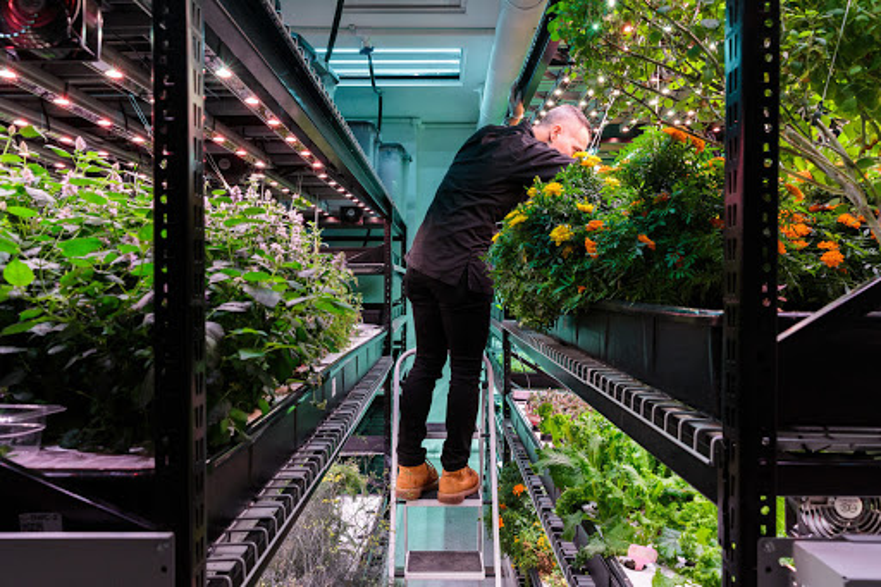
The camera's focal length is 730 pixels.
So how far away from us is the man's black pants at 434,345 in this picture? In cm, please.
About 321.6 cm.
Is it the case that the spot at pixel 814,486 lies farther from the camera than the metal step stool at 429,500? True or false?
False.
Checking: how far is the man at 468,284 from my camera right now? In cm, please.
About 297.9 cm.
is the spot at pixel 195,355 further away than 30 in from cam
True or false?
True.
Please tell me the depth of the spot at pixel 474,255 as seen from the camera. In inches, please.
About 120.0 in.
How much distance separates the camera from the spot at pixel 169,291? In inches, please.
About 57.4 in.
